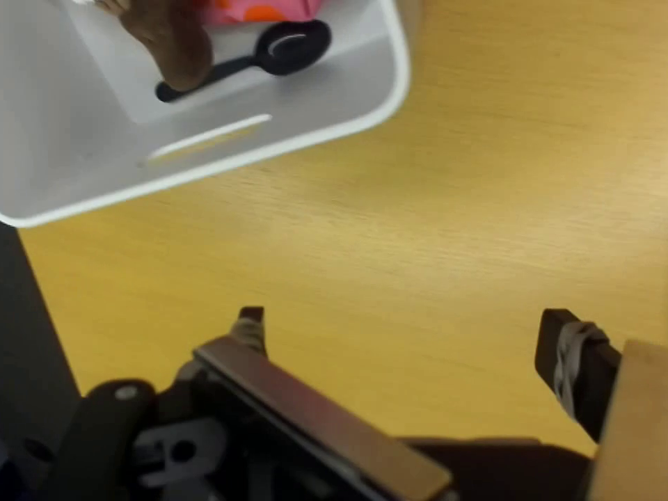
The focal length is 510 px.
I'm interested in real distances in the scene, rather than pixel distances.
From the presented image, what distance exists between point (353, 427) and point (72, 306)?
25.13 inches

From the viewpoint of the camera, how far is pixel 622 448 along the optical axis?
86 mm

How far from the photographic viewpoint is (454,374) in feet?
1.726

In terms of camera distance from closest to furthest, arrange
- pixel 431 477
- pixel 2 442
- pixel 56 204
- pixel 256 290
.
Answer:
1. pixel 431 477
2. pixel 56 204
3. pixel 256 290
4. pixel 2 442

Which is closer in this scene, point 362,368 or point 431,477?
point 431,477

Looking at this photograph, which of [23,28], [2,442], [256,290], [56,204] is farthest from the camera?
[2,442]

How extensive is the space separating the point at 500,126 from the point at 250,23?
19.7cm

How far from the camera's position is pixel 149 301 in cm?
58.8

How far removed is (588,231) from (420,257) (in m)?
0.132

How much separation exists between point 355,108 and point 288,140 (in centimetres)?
3.6

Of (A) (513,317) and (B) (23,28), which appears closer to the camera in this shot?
(B) (23,28)

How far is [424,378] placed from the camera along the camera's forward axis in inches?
21.26

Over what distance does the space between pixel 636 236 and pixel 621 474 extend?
1.219ft

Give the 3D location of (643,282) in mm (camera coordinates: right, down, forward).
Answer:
(244, 25, 418)

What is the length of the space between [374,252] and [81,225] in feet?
1.065

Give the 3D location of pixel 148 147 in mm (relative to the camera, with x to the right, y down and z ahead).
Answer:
(-138, -77, 375)

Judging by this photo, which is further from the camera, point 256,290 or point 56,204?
point 256,290

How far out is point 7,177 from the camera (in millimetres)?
333

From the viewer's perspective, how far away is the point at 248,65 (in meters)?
0.389

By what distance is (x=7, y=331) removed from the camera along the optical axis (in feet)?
7.527

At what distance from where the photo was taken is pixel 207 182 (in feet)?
1.552

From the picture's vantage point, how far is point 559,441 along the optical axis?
53.7 cm

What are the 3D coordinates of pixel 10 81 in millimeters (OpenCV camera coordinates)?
(-229, -120, 351)
